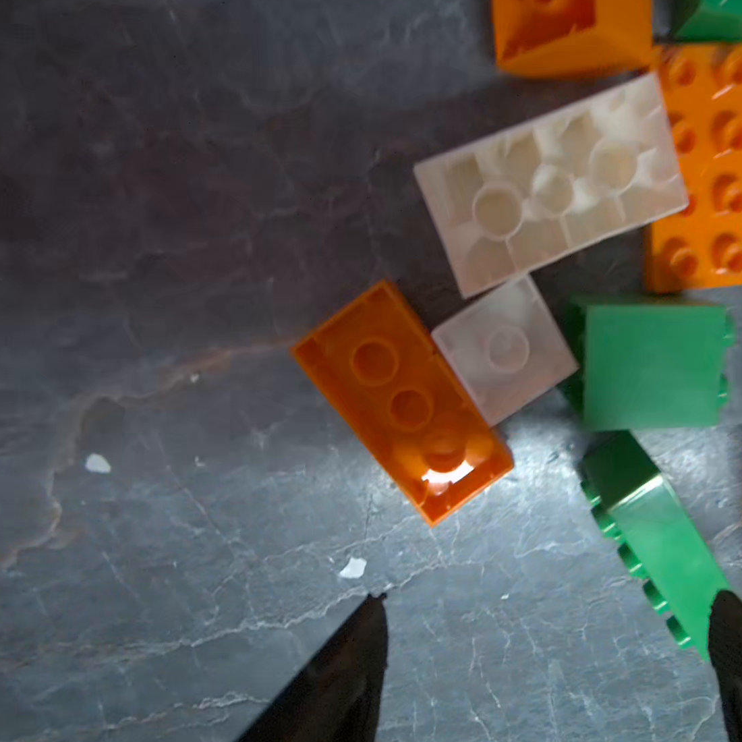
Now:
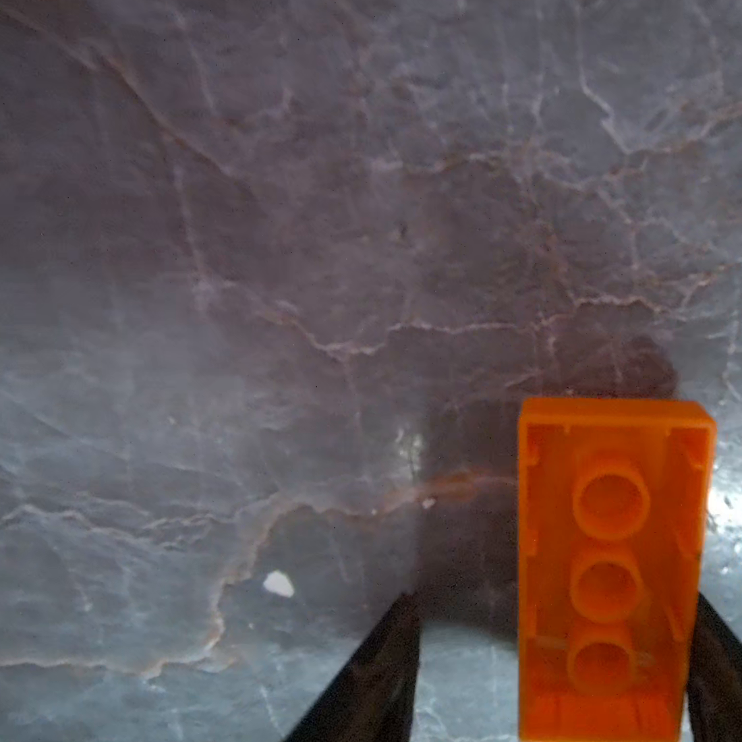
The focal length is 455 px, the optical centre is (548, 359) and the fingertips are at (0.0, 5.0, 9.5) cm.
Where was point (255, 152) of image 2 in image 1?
[8, 152]
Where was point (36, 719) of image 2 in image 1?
out of view
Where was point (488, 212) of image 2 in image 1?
[183, 167]
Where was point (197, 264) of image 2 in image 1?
out of view
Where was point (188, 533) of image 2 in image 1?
[16, 438]
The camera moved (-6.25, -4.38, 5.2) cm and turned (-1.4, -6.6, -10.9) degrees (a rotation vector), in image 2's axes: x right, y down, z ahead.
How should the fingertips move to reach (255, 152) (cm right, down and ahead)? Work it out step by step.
In image 1: (8, 152)
Lens distortion: small
With the camera's turn undone = (8, 152) rotated by (1.4, 6.6, 10.9) degrees = (156, 78)
Shift in x = 156 − 255 = -99 px
Pixels from centre = 156 − 548 = -392 px
Depth = (focal length × move right − pixels from centre × move ahead) ÷ shift = (455 × (-6.25) − (-392) × 5.2) ÷ (-99) = (-2843.75 − (-2038.4)) ÷ (-99) = -805.35 ÷ (-99) = 8.1 cm
Right of the camera ≈ -5.2 cm
Down from the camera ≈ -3.4 cm
Offset = (right, down, depth) − fingertips = (-5.2, -3.4, 8.1) − (0.0, 5.0, 9.5) = (-5.2, -8.4, -1.4) cm
Between the fingers? no
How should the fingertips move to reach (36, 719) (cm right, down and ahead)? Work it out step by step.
In image 1: out of view, so can't triangulate
Depth ≈ 10.8 cm
Right of the camera ≈ -12.2 cm
Down from the camera ≈ 8.0 cm
Offset = (right, down, depth) − fingertips = (-12.2, 8.0, 10.8) − (0.0, 5.0, 9.5) = (-12.2, 3.0, 1.3) cm
Between the fingers? no
